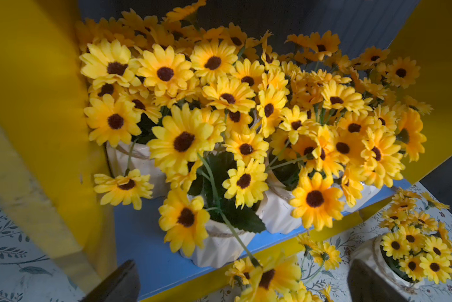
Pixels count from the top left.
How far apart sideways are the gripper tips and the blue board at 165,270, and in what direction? Left by 3.0 inches.
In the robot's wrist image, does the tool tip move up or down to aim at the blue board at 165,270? Down.
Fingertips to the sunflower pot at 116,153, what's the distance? Roughly 6.7 inches.
